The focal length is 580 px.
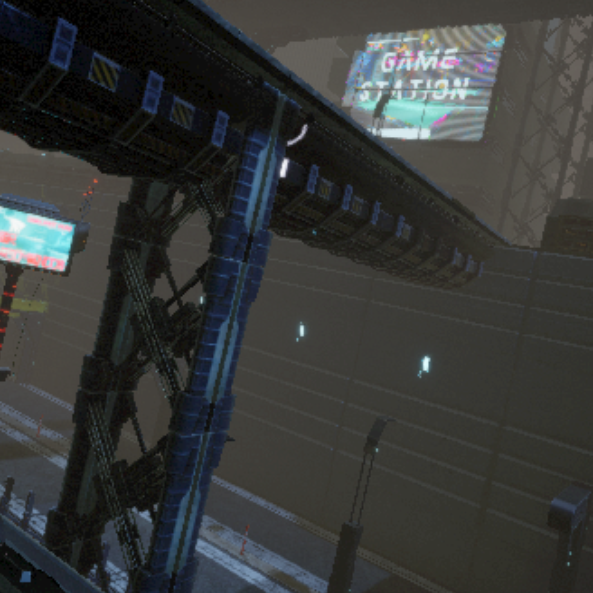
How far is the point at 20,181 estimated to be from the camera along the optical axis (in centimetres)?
3921

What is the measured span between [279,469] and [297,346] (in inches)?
205

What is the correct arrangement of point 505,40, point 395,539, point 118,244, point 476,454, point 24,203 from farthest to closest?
point 505,40 → point 395,539 → point 476,454 → point 24,203 → point 118,244

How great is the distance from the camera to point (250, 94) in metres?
9.05

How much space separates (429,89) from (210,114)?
93.2 ft

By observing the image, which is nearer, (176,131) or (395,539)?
(176,131)

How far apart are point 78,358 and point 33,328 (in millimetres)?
4110

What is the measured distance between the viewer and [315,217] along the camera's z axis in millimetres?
12051

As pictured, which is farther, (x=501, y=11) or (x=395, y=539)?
(x=501, y=11)

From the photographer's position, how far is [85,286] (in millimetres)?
33446

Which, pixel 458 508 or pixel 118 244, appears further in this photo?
pixel 458 508

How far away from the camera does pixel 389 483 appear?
21.4 metres

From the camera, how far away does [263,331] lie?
25819mm

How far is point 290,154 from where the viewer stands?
10902 millimetres

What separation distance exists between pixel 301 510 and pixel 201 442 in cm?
1512

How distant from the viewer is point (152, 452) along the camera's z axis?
10.1 meters

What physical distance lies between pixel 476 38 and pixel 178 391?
30.7 m

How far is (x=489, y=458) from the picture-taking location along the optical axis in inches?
766

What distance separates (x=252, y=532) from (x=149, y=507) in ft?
36.0

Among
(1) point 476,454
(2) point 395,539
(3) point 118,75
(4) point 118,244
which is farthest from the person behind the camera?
(2) point 395,539

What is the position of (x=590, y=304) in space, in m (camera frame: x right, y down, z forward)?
(9.40, 0.25, 18.25)

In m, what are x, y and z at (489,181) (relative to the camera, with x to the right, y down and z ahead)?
(10.94, -6.52, 32.42)

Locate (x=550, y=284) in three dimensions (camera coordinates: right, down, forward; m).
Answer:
(8.46, -0.40, 19.00)
